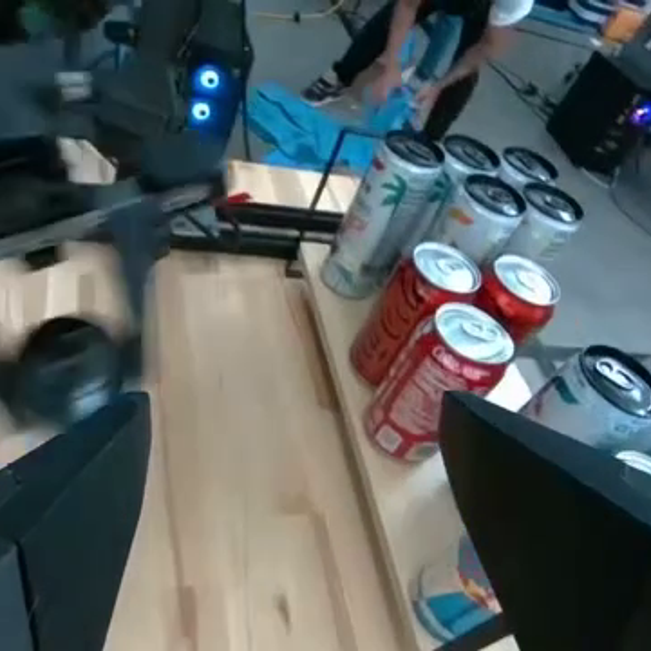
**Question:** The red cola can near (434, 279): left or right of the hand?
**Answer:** Right.

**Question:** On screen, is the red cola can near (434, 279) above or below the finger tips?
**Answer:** Above.

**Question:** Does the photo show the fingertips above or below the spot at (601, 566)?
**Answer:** Above.

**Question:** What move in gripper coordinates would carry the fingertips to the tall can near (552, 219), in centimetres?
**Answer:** 23.2 cm right, 3.4 cm down and 37.8 cm forward.

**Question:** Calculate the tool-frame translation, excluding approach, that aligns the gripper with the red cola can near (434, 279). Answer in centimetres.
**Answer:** 12.1 cm right and 6.6 cm down.

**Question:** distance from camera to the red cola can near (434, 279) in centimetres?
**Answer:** 42.7 cm.

